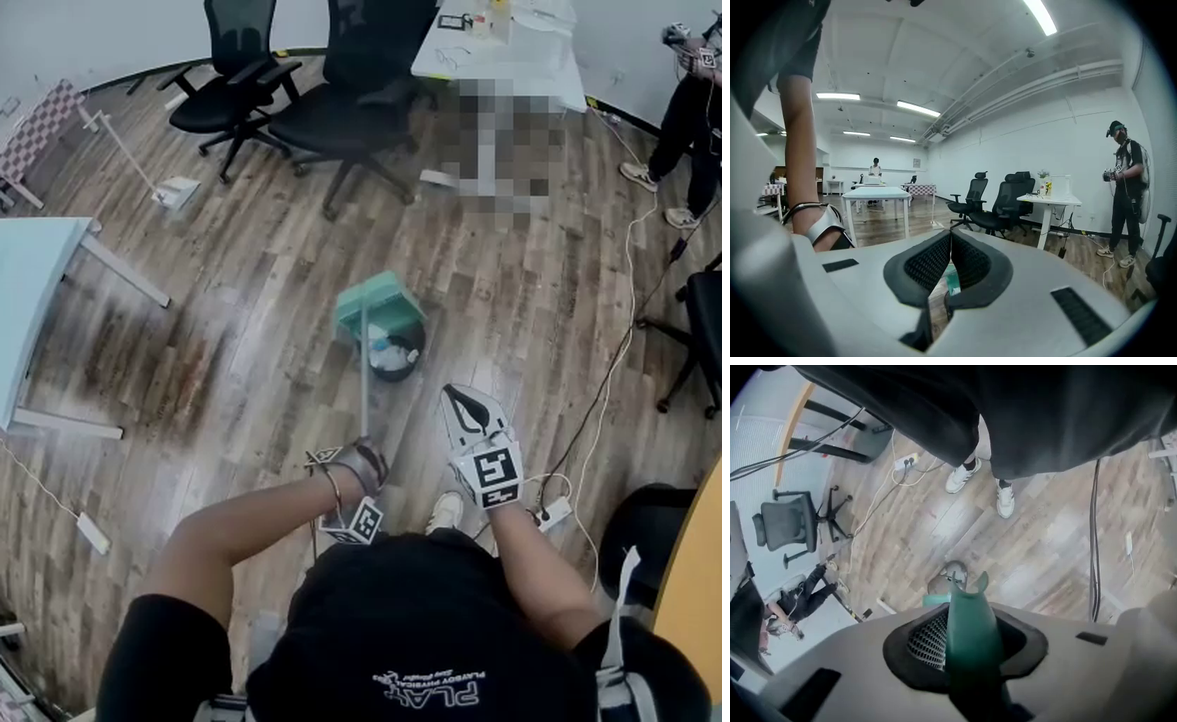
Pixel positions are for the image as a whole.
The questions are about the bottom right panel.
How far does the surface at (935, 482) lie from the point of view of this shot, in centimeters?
75.9 centimeters
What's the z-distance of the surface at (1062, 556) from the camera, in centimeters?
67.3 centimeters
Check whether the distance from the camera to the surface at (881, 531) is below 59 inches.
yes
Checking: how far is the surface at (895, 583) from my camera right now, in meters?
1.084 meters
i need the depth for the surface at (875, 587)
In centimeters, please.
119.3 centimeters
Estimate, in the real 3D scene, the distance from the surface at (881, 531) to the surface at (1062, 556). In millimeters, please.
1513 millimeters
